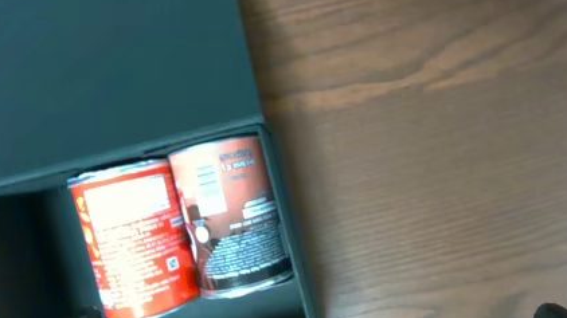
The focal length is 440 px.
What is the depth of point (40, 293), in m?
0.319
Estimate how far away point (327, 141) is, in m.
0.352
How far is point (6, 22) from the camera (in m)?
0.314
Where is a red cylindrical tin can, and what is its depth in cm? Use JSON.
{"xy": [129, 209], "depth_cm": 28.1}
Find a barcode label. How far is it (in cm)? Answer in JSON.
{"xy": [210, 188], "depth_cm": 28.0}
